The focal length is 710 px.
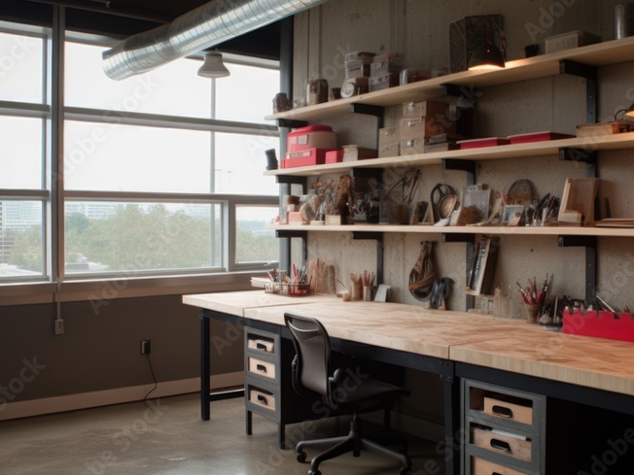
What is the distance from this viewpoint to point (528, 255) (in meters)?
3.76

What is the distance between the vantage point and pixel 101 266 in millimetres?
5897

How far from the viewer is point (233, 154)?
6582 millimetres

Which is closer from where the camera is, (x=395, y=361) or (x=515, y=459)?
(x=515, y=459)

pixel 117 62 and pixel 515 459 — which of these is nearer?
pixel 515 459

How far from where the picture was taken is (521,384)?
274 centimetres

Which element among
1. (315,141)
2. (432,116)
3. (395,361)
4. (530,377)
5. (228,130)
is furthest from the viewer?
(228,130)

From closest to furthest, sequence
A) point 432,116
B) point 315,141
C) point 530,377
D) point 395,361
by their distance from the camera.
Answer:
point 530,377 → point 395,361 → point 432,116 → point 315,141

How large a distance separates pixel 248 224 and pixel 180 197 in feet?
2.43

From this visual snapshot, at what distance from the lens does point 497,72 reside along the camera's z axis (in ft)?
11.9

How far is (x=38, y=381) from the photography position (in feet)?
17.7

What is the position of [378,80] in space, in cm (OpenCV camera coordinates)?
(39, -98, 444)

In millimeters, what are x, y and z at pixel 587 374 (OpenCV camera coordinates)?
(949, 481, 2443)

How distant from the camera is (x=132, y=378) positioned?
19.0ft

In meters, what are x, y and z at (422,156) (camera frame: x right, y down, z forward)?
(0.60, -0.45, 3.99)

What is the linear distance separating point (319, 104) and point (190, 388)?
2665 millimetres

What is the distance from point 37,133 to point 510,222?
148 inches

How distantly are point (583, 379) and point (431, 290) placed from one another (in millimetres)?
1880

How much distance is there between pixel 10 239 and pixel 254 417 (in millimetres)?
2269

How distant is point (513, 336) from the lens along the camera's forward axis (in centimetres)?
318

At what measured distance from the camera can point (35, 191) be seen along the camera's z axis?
18.1 ft

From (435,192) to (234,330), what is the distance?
8.94 feet

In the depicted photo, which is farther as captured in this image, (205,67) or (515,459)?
(205,67)
